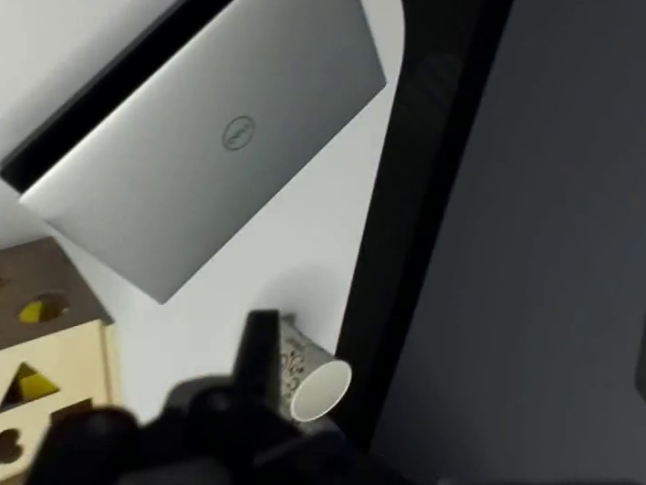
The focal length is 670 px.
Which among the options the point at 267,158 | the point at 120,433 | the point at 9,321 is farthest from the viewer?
the point at 267,158

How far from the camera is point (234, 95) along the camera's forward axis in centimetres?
62.5

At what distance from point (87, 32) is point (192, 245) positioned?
0.751 feet

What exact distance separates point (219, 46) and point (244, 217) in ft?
0.64

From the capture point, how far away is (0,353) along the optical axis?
1.519ft

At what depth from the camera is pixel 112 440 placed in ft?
0.34

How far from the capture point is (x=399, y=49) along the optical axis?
0.76 metres

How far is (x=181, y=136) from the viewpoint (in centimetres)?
60.8

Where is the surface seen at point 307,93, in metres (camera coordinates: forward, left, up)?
(0.682, 0.015, 0.150)

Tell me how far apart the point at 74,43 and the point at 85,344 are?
237 millimetres

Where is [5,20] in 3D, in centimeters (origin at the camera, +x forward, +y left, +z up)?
(50.1, 23.4, 16.3)

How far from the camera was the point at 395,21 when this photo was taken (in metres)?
0.74

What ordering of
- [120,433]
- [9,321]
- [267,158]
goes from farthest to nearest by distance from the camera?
1. [267,158]
2. [9,321]
3. [120,433]

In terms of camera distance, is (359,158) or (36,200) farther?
(359,158)

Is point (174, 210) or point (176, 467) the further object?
point (174, 210)

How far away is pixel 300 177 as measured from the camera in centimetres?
75.5

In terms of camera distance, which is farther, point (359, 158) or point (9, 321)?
point (359, 158)

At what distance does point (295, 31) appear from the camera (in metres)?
0.63

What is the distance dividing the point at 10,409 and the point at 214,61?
0.33m

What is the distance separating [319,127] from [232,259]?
0.583 feet

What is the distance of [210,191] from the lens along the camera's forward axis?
0.66 meters

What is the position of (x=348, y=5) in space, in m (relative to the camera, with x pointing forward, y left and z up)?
(0.657, -0.025, 0.230)

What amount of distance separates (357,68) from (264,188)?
16.0cm
